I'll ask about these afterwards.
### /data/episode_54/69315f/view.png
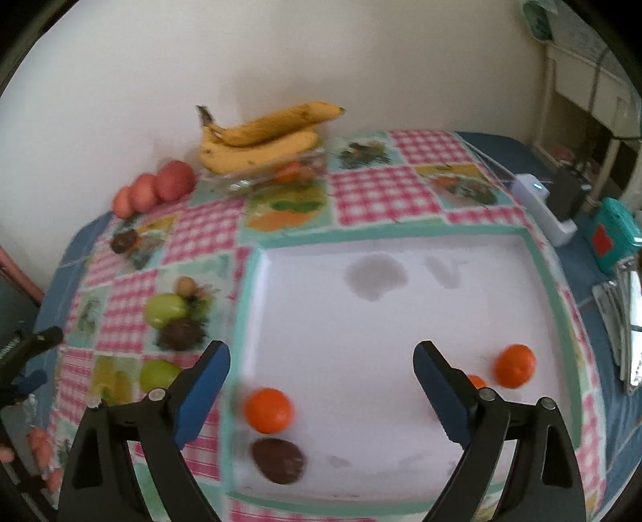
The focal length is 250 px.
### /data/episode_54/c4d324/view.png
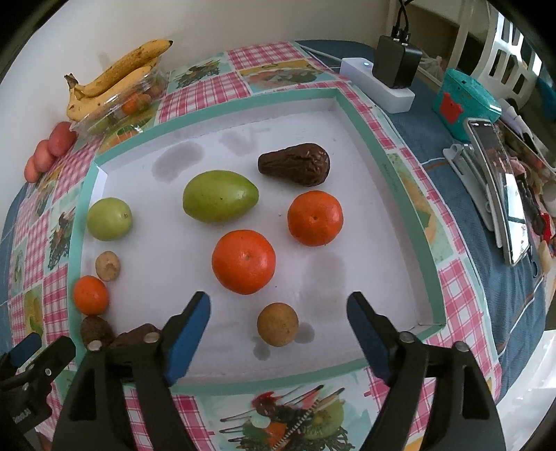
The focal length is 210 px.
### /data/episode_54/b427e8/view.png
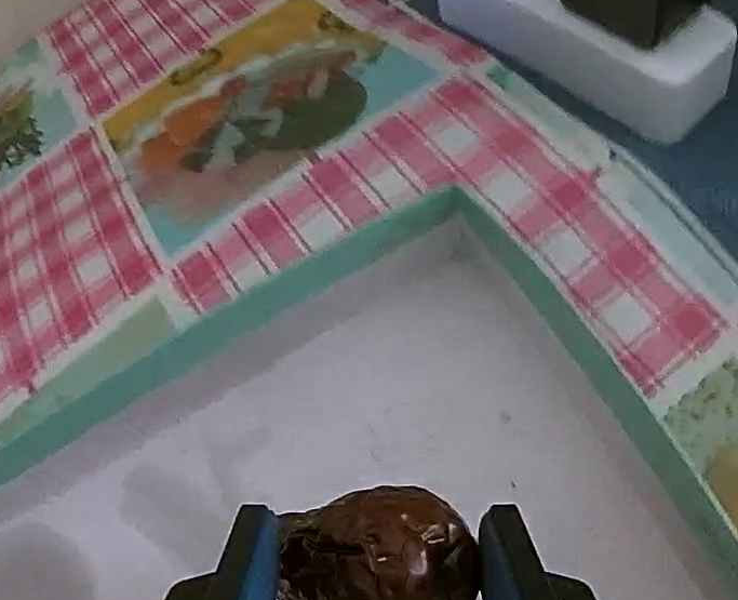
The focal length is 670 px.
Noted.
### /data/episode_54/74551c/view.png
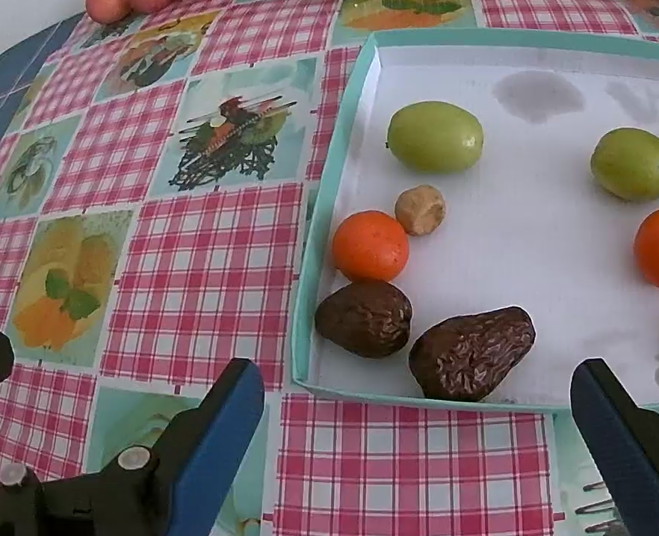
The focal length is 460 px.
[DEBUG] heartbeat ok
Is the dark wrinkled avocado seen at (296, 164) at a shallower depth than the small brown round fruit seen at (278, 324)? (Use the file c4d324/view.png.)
No.

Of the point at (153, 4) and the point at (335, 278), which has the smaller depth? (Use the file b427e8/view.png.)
The point at (335, 278).

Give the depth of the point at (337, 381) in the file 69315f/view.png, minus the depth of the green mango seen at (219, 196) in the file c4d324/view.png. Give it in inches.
1.9 in.

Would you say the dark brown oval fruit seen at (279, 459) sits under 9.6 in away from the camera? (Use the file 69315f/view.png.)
Yes.

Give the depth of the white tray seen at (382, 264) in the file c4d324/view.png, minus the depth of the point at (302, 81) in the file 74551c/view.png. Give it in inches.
-7.0 in.

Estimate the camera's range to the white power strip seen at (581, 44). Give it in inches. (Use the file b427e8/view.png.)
7.9 in.

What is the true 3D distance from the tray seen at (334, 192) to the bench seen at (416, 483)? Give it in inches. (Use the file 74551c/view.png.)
5.9 in.

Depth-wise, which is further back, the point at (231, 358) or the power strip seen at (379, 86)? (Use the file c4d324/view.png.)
The power strip seen at (379, 86).

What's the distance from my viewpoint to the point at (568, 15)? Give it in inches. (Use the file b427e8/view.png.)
8.0 in.

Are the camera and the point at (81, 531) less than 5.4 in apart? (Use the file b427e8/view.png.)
No.

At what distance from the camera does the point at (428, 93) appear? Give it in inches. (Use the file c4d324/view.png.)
9.1 in.

